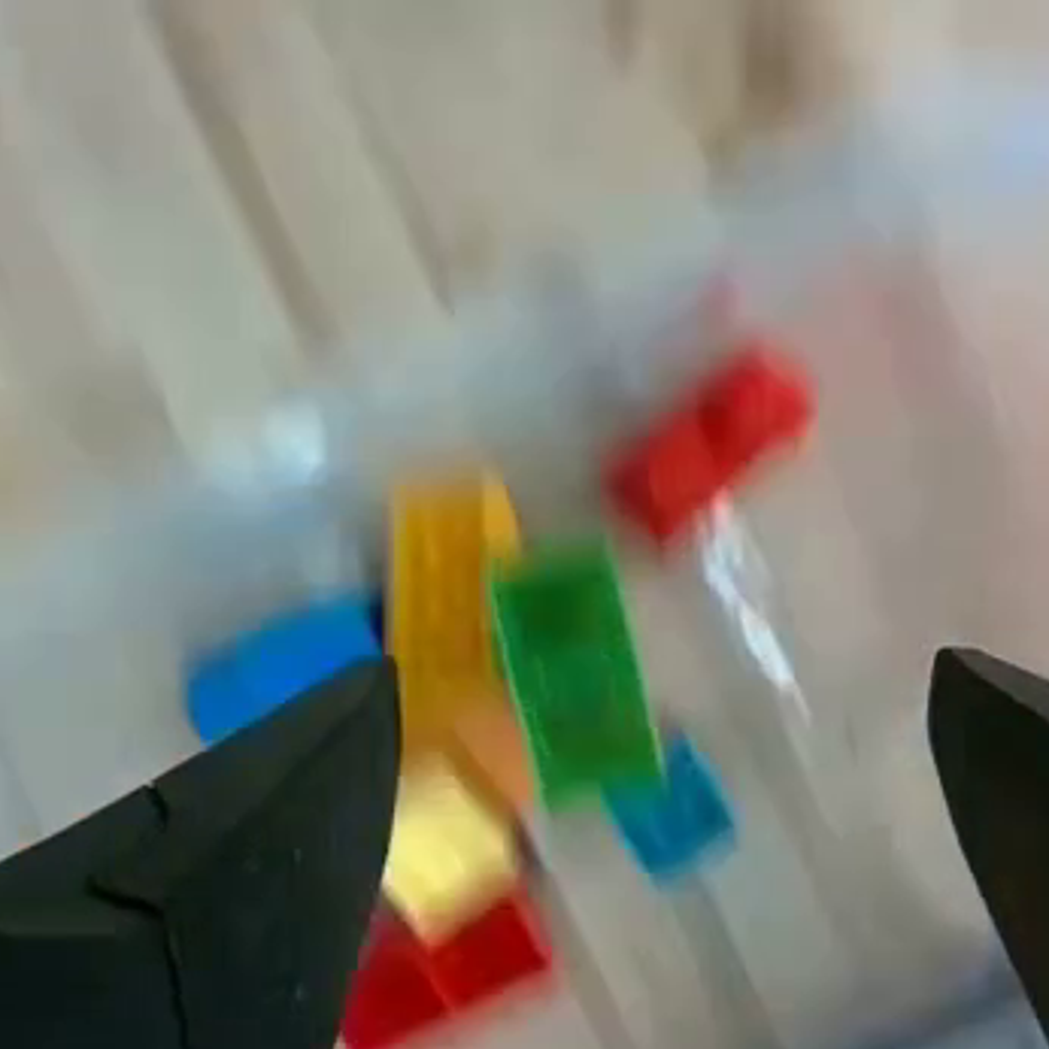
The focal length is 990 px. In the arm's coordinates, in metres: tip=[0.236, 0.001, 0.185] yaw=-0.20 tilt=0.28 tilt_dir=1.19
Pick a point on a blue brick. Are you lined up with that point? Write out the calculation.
Blue brick: at (319, 638)
Going straight down, the gripper lands at: (611, 570)
Offset right in the image ≈ -0.077 m
Offset up in the image ≈ -0.022 m
Image right, in the arm's axes = (cos(yaw), sin(yaw)) = (cos(-0.20), sin(-0.20)) = (0.980, -0.199)
Image up, in the arm's axes = (-sin(yaw), cos(yaw)) = (0.199, 0.980)
Move = offset right * image right + offset up * image up = -0.077 * (0.980, -0.199) + (-0.022) * (0.199, 0.980) = (-0.080, -0.006) m
New position = tip + move = (0.236, 0.001) + (-0.080, -0.006) = (0.156, -0.005) m
Length of the move = sqrt((-0.080)^2 + (-0.006)^2) = 0.080 m
Lined up (within 0.02 m)? 0.080 >= 0.02, so no
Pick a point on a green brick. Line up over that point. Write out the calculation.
Green brick: at (556, 589)
Going straight down, the gripper lands at: (611, 570)
Offset right in the image ≈ -0.013 m
Offset up in the image ≈ -0.005 m
Image right, in the arm's axes = (cos(yaw), sin(yaw)) = (cos(-0.20), sin(-0.20)) = (0.980, -0.199)
Image up, in the arm's axes = (-sin(yaw), cos(yaw)) = (0.199, 0.980)
Move = offset right * image right + offset up * image up = -0.013 * (0.980, -0.199) + (-0.005) * (0.199, 0.980) = (-0.014, -0.002) m
New position = tip + move = (0.236, 0.001) + (-0.014, -0.002) = (0.222, -0.001) m
Length of the move = sqrt((-0.014)^2 + (-0.002)^2) = 0.014 m
Lined up to begin with (within 0.02 m)? 0.014 < 0.02, so yes
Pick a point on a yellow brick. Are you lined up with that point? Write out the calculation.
Yellow brick: at (450, 862)
Going straight down, the gripper lands at: (611, 570)
Offset right in the image ≈ -0.042 m
Offset up in the image ≈ -0.083 m
Image right, in the arm's axes = (cos(yaw), sin(yaw)) = (cos(-0.20), sin(-0.20)) = (0.980, -0.199)
Image up, in the arm's axes = (-sin(yaw), cos(yaw)) = (0.199, 0.980)
Move = offset right * image right + offset up * image up = -0.042 * (0.980, -0.199) + (-0.083) * (0.199, 0.980) = (-0.058, -0.073) m
New position = tip + move = (0.236, 0.001) + (-0.058, -0.073) = (0.178, -0.072) m
Length of the move = sqrt((-0.058)^2 + (-0.073)^2) = 0.093 m
Lined up (within 0.02 m)? 0.093 >= 0.02, so no
